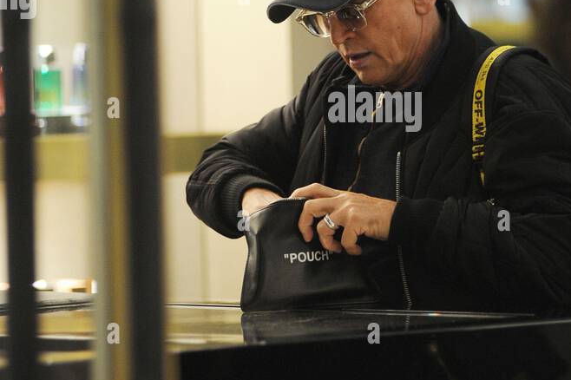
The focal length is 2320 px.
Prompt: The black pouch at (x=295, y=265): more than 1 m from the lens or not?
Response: yes

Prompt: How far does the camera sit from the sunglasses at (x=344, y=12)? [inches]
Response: about 136.0 in

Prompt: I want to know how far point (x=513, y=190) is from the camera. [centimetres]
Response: about 326.4 cm

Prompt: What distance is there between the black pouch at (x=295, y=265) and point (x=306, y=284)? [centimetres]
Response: about 3.0 cm

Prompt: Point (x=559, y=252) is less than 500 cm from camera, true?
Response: yes

